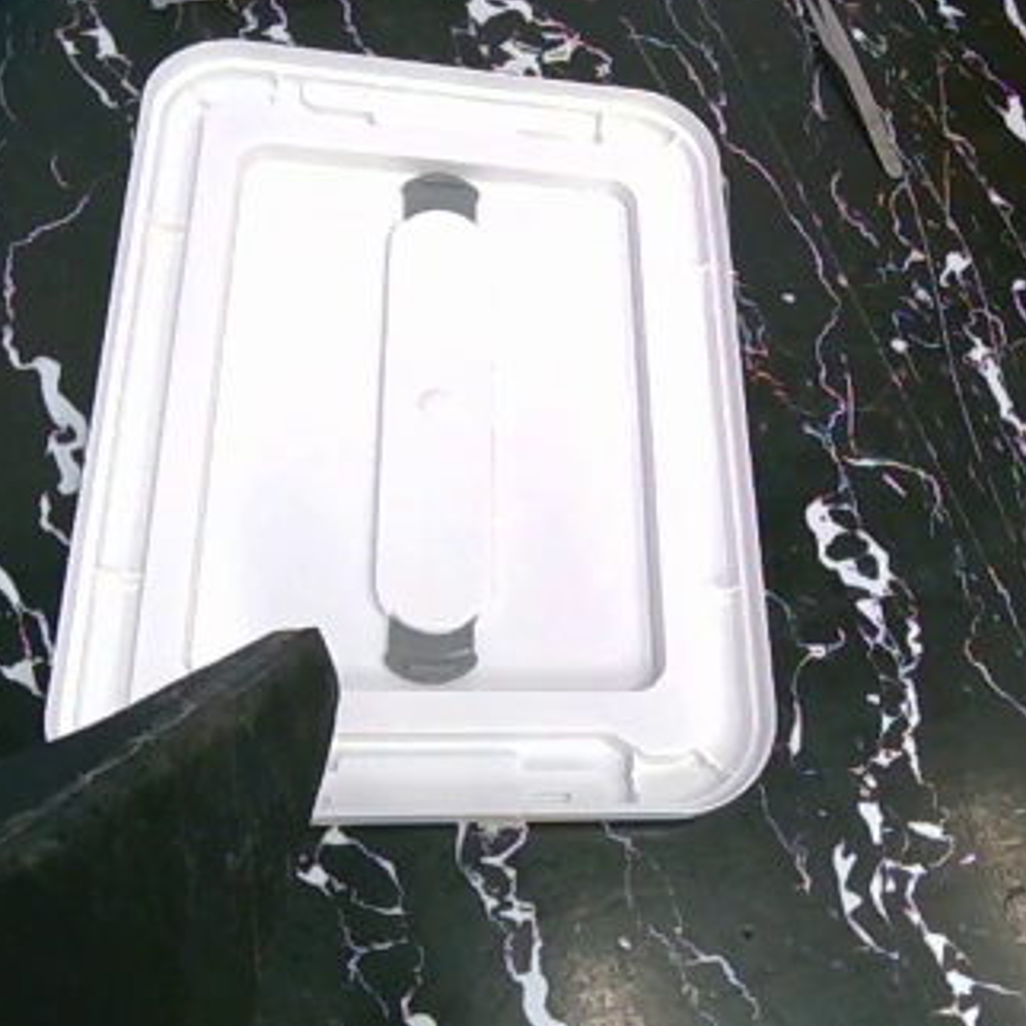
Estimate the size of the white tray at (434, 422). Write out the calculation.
True span ≈ 21.8 cm
Edge pixels: (98, 408), (749, 490)
Apparent span = √((749 - 98)² + (490 - 408)²) = 656 px
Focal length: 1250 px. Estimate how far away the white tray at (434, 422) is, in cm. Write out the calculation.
Distance from the camera = focal length × true span / apparent span = 1250 × 21.8 / 656 = 41.5 cm
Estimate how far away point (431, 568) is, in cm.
41.2
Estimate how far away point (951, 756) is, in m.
0.434
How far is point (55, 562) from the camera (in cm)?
38.7
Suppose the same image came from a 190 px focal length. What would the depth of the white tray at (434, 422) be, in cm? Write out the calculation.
Distance from the camera = focal length × true span / apparent span = 190 × 21.8 / 656 = 6.3 cm
